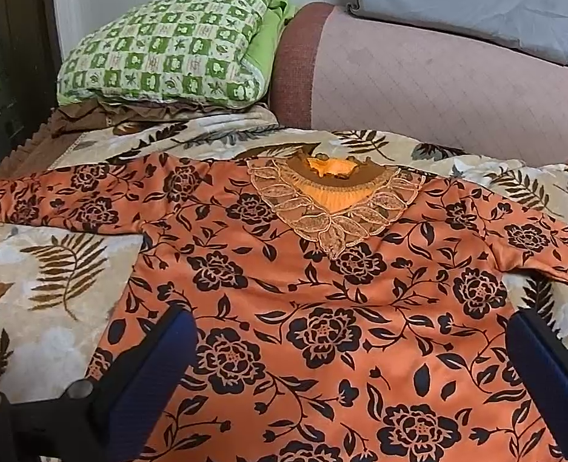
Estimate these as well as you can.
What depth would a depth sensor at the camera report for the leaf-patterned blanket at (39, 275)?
0.434 m
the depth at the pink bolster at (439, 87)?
0.657 m
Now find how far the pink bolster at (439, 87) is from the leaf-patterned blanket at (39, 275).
0.770 m
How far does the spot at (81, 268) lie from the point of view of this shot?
0.451 m
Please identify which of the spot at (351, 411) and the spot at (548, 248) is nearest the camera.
The spot at (351, 411)
